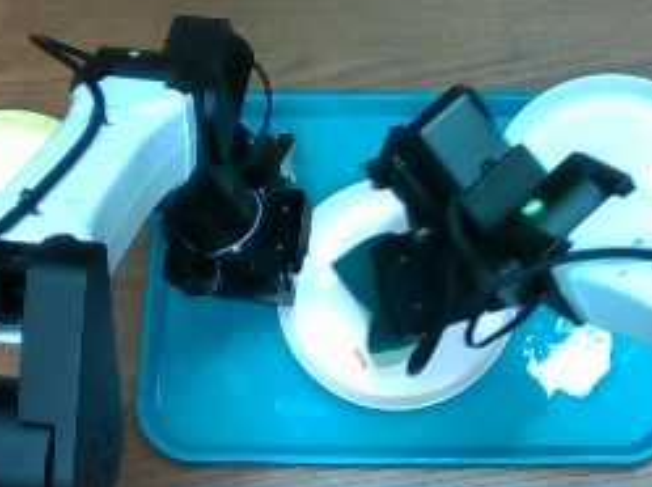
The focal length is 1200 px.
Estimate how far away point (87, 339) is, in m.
0.486
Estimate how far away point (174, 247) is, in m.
0.841
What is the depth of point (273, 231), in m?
0.823
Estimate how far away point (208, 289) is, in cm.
83.2
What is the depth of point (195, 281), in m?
0.827
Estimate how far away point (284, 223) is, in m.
0.824
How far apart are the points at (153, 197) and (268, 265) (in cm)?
18.9
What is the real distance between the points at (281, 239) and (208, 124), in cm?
14.7
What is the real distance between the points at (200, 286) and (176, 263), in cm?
2.4
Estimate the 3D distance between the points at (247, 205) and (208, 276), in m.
0.062
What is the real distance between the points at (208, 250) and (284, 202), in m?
0.067
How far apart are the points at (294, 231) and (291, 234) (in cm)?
0.3
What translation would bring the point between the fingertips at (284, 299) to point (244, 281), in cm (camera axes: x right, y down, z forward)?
-1.8, -1.8, -7.9
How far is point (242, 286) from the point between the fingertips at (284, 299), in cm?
8.4
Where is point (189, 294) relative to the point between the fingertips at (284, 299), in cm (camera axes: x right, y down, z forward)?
-5.8, -0.9, -7.2
